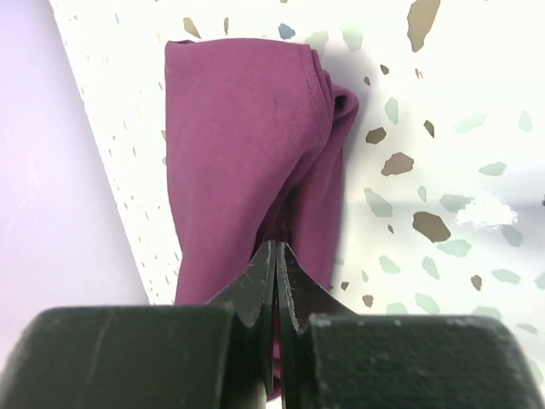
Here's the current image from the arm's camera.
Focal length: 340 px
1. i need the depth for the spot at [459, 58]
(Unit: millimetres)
approximately 146 millimetres
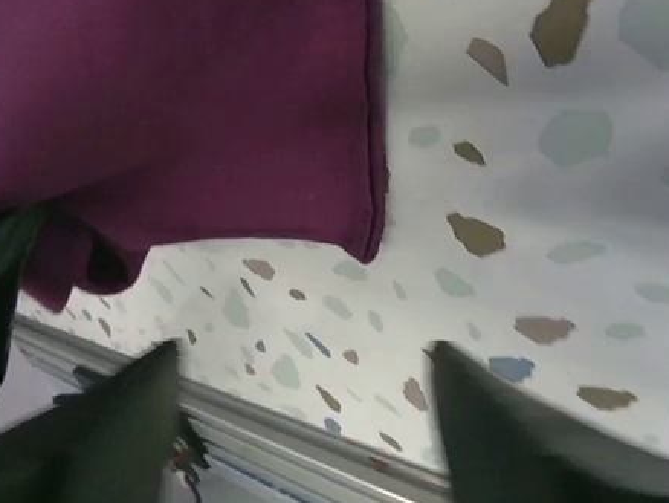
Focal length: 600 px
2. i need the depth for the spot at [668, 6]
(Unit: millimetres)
approximately 125 millimetres
